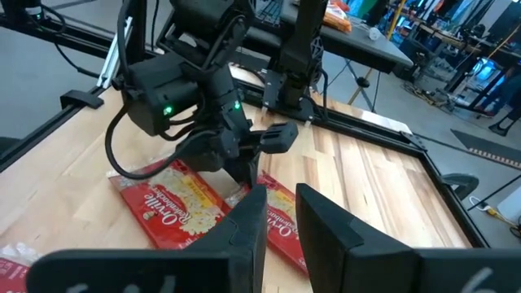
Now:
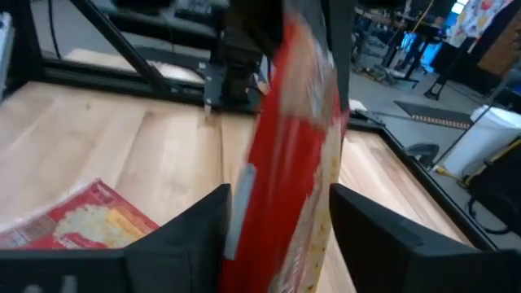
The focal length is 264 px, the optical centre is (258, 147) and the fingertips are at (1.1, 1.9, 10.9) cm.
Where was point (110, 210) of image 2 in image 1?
[184, 175]
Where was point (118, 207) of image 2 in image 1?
[190, 175]
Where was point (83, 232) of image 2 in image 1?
[167, 186]
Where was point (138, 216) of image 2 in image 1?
[203, 184]
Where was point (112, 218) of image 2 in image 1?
[186, 181]
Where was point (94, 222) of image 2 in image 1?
[174, 181]
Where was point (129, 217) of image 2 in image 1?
[197, 183]
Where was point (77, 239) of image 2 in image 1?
[163, 191]
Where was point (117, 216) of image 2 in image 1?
[189, 180]
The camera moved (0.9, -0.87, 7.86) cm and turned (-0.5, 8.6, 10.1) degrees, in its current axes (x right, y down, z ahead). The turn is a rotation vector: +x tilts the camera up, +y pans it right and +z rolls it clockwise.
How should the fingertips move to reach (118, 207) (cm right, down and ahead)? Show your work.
Match in image 1: (190, 175)
Lens distortion: small
Without the rotation = (190, 175) rotated by (0.5, -8.6, -10.1) degrees = (152, 190)
Shift in x = 152 - 118 = 34 px
Pixels from centre = 152 - 258 = -106 px
Depth = (focal length * move right - pixels from centre * move ahead) / shift = (264 * 0.9 - (-106) * 7.86) / 34 = (237.6 - (-833.16)) / 34 = 1070.76 / 34 = 31.5 cm
Right of the camera ≈ -16.9 cm
Down from the camera ≈ 7.2 cm
From the fingertips = (right, down, depth) - fingertips = (-16.9, 7.2, 31.5) - (1.1, 1.9, 10.9) = (-18.0, 5.3, 20.6) cm
Between the fingers? no
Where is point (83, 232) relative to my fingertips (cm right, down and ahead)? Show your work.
Match in image 1: (167, 186)
Lens distortion: small
Without the rotation = (167, 186) rotated by (0.5, -8.6, -10.1) degrees = (129, 206)
Shift in x = 129 - 83 = 46 px
Pixels from centre = 129 - 258 = -129 px
Depth = (focal length * move right - pixels from centre * move ahead) / shift = (264 * 0.9 - (-129) * 7.86) / 46 = (237.6 - (-1013.94)) / 46 = 1251.54 / 46 = 27.2 cm
Right of the camera ≈ -18.3 cm
Down from the camera ≈ 8.9 cm
From the fingertips = (right, down, depth) - fingertips = (-18.3, 8.9, 27.2) - (1.1, 1.9, 10.9) = (-19.4, 7.0, 16.3) cm
Between the fingers? no
